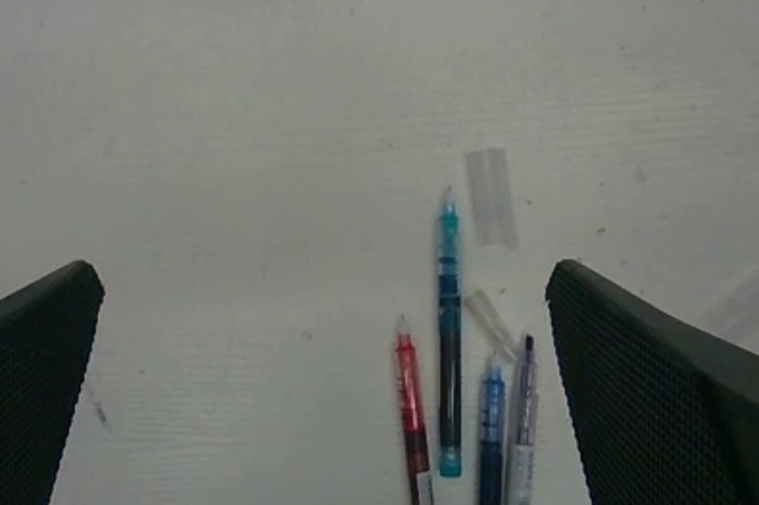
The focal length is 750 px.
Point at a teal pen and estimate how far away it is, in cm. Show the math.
Pixel: (450, 342)
Edges: (446, 193), (452, 477)
Size in pixels = √((452 - 446)² + (477 - 193)²) = 284 px
Physical size ≈ 12.1 cm
Depth = focal length × physical size / size in pixels = 750 × 12.1 / 284 = 32.0 cm
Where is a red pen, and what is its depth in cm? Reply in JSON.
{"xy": [417, 467], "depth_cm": 31.6}
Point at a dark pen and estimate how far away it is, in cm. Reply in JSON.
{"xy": [519, 467], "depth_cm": 31.5}
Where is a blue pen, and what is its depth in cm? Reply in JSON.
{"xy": [490, 496], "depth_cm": 31.3}
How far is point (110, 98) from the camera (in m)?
0.34
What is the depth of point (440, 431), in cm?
31.9
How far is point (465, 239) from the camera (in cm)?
32.7
